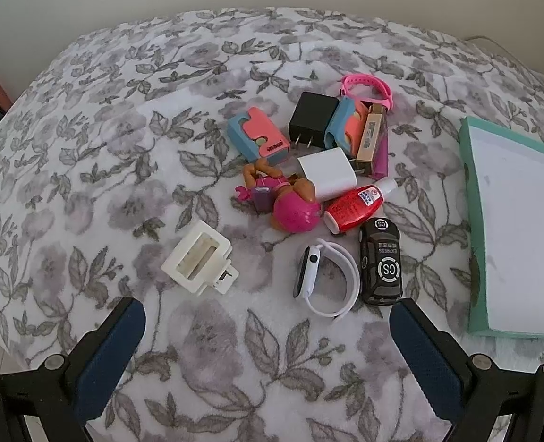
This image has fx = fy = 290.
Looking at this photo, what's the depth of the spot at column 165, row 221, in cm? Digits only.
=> 26.8
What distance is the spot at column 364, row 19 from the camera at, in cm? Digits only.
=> 42.7
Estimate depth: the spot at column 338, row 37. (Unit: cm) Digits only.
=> 39.6
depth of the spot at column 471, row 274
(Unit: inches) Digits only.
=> 8.6
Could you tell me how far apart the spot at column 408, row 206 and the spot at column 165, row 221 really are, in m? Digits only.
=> 0.234
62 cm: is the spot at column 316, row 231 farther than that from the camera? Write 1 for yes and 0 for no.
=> 0
